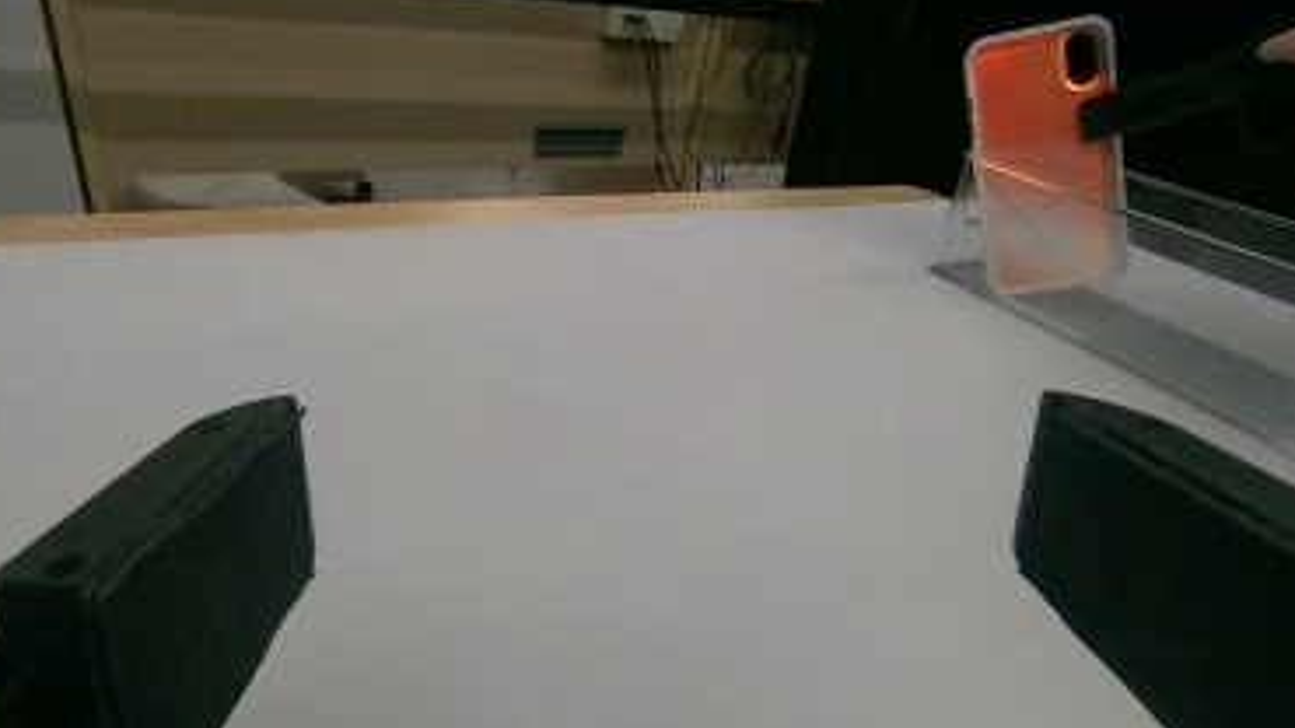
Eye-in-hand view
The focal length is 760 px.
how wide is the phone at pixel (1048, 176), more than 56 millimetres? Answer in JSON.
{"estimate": true}
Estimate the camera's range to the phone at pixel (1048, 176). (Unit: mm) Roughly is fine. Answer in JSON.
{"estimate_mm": 423}
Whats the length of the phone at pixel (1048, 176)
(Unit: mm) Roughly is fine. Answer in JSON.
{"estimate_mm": 146}
